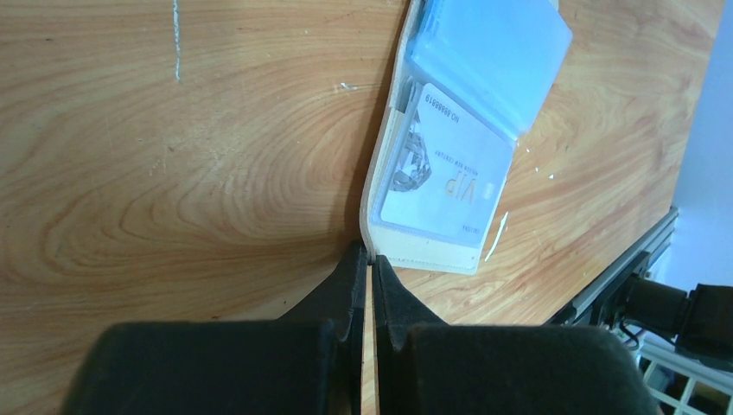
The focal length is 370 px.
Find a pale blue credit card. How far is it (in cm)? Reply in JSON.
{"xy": [451, 160], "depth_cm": 16.9}
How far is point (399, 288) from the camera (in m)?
0.101
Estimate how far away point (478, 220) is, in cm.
19.8
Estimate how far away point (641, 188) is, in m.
0.447
